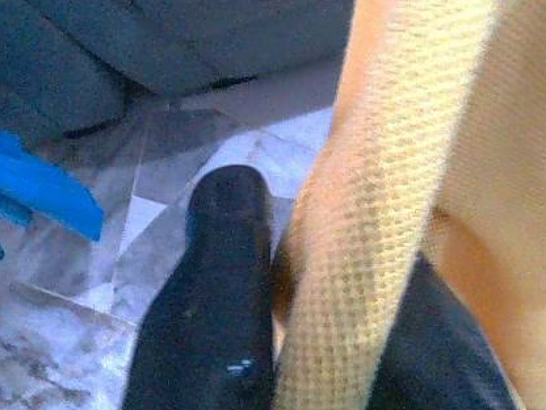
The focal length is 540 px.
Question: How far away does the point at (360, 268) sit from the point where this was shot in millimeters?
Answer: 58 mm

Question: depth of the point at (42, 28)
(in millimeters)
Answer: 879 mm

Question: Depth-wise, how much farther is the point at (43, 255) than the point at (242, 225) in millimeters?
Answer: 1088 mm

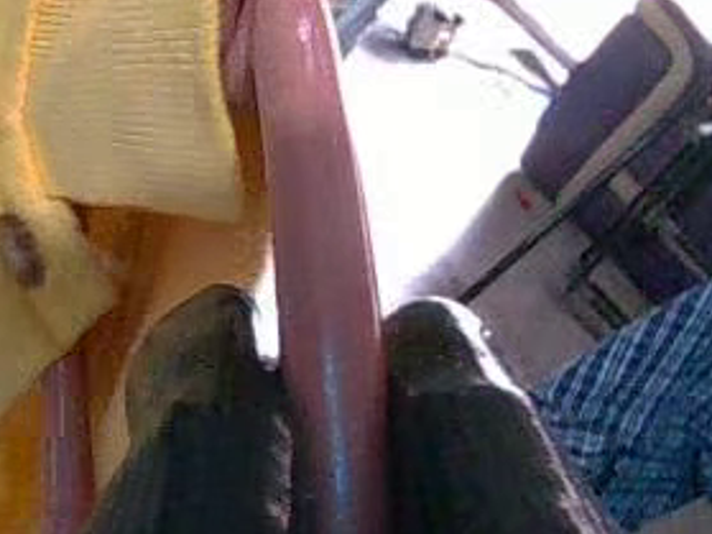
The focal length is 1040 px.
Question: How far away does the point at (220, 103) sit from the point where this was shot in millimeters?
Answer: 93 mm

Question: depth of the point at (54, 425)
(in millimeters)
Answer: 130 mm

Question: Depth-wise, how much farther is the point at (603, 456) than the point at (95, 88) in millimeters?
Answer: 710 mm

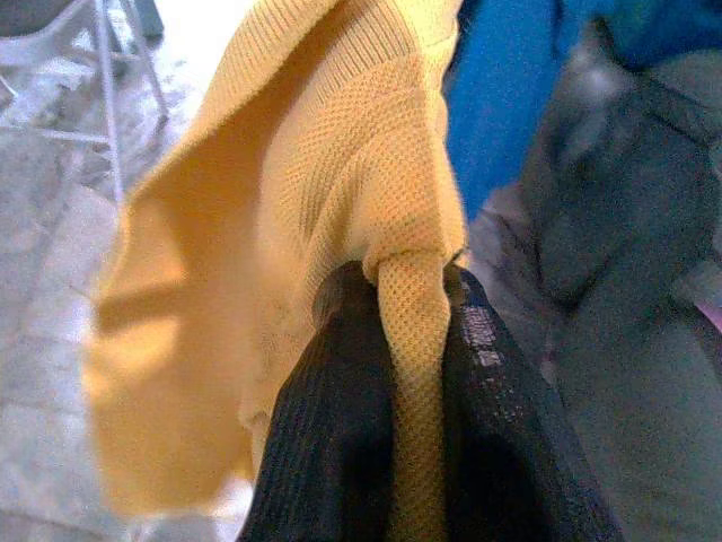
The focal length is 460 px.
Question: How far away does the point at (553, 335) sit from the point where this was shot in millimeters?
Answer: 945 mm

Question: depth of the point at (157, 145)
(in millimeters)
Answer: 1149 mm

